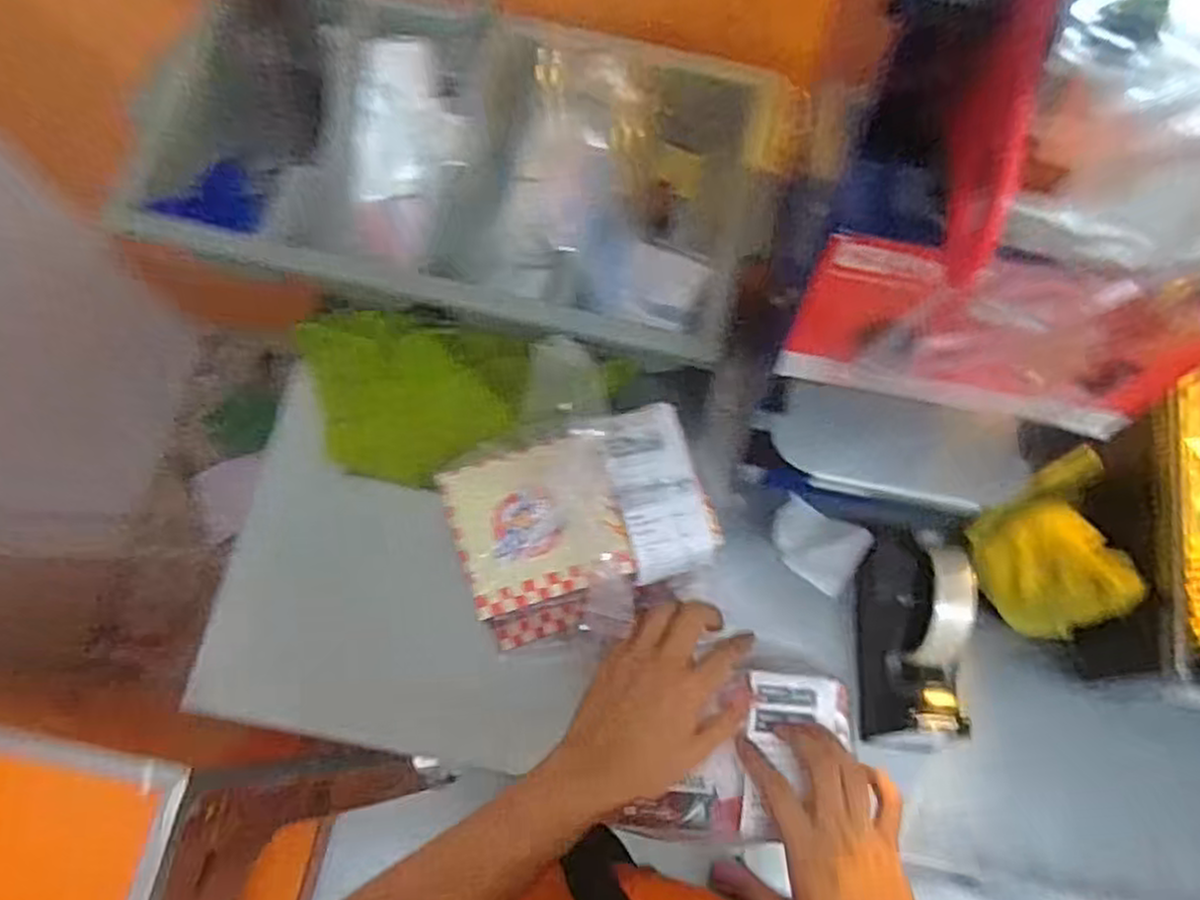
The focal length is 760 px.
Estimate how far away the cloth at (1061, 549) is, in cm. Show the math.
Opposite edges: (1042, 467), (1099, 626)
Real span ≈ 12.8 cm
Span in pixels = √((1099 - 1042)² + (626 - 467)²) = 169 px
Depth = focal length · real span / span in pixels = 760 · 12.8 / 169 = 57.6 cm
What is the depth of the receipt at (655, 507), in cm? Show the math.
Opposite edges: (634, 410), (684, 576)
Real span ≈ 12.1 cm
Span in pixels = √((684 - 634)² + (576 - 410)²) = 173 px
Depth = focal length · real span / span in pixels = 760 · 12.1 / 173 = 53.2 cm
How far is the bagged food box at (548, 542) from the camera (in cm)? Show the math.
Opposite edges: (511, 447), (564, 637)
Real span ≈ 14.0 cm
Span in pixels = √((564 - 511)² + (637 - 447)²) = 197 px
Depth = focal length · real span / span in pixels = 760 · 14.0 / 197 = 54.0 cm
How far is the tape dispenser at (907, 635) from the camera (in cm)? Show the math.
Opposite edges: (920, 533), (920, 742)
Real span ≈ 15.7 cm
Span in pixels = 742 - 533 = 209 px
Depth = focal length · real span / span in pixels = 760 · 15.7 / 209 = 57.1 cm
